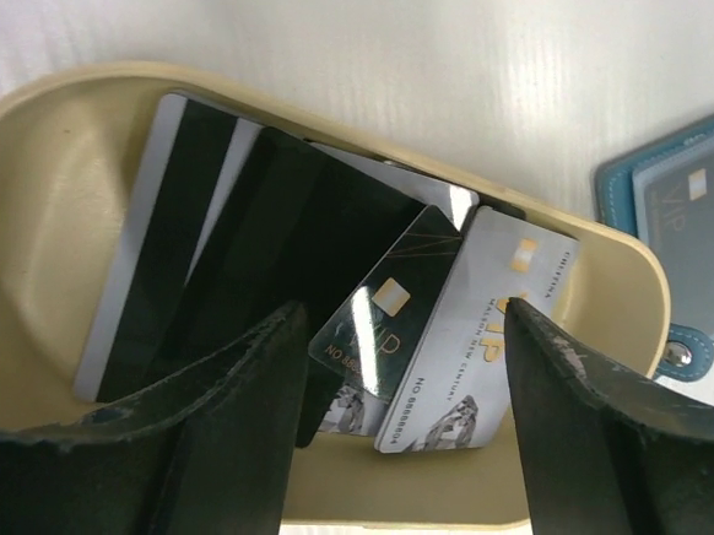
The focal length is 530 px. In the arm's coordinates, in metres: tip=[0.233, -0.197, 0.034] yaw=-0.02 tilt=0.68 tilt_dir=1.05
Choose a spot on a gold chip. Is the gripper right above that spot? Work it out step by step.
Gold chip: pixel (391, 295)
Spot straight below the gripper: (391, 294)
Gap right in the picture ≈ 0.000 m
Gap up in the picture ≈ 0.000 m
Picture right, in the arm's axes = (cos(yaw), sin(yaw)) = (cos(-0.02), sin(-0.02)) = (1.000, -0.020)
Picture up, in the arm's axes = (-sin(yaw), cos(yaw)) = (0.020, 1.000)
Move = gap right · picture right + gap up · picture up = 0.000 · (1.000, -0.020) + 0.000 · (0.020, 1.000) = (0.000, 0.000) m
Goal = tip + move = (0.233, -0.197) + (0.000, 0.000) = (0.233, -0.197) m
Distance to move = √(0.000² + 0.000²) = 0.000 m
Lined up (within 0.02 m)? 0.000 < 0.02, so yes
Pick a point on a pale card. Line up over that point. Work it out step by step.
Pale card: pixel (471, 338)
Spot straight below the gripper: (391, 294)
Gap right in the picture ≈ 0.028 m
Gap up in the picture ≈ -0.020 m
Picture right, in the arm's axes = (cos(yaw), sin(yaw)) = (cos(-0.02), sin(-0.02)) = (1.000, -0.020)
Picture up, in the arm's axes = (-sin(yaw), cos(yaw)) = (0.020, 1.000)
Move = gap right · picture right + gap up · picture up = 0.028 · (1.000, -0.020) + (-0.020) · (0.020, 1.000) = (0.028, -0.021) m
Goal = tip + move = (0.233, -0.197) + (0.028, -0.021) = (0.261, -0.218) m
Distance to move = √(0.028² + (-0.021)²) = 0.035 m
Lined up to begin with (within 0.02 m)? 0.035 ≥ 0.02, so no
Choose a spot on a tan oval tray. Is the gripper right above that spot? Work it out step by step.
Tan oval tray: pixel (19, 190)
Spot straight below the gripper: (391, 294)
Gap right in the picture ≈ -0.090 m
Gap up in the picture ≈ 0.038 m
Picture right, in the arm's axes = (cos(yaw), sin(yaw)) = (cos(-0.02), sin(-0.02)) = (1.000, -0.020)
Picture up, in the arm's axes = (-sin(yaw), cos(yaw)) = (0.020, 1.000)
Move = gap right · picture right + gap up · picture up = -0.090 · (1.000, -0.020) + 0.038 · (0.020, 1.000) = (-0.089, 0.040) m
Goal = tip + move = (0.233, -0.197) + (-0.089, 0.040) = (0.144, -0.157) m
Distance to move = √((-0.089)² + 0.040²) = 0.098 m
Lined up (within 0.02 m)? 0.098 ≥ 0.02, so no
